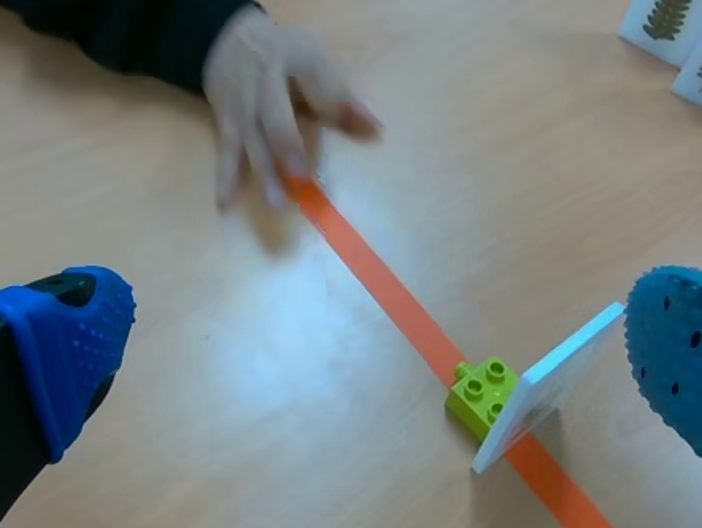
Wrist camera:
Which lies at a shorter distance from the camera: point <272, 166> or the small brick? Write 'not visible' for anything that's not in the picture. small brick
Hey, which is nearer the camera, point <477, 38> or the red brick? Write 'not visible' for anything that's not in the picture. not visible
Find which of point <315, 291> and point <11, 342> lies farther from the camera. point <315, 291>
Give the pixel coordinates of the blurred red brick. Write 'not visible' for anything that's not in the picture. not visible
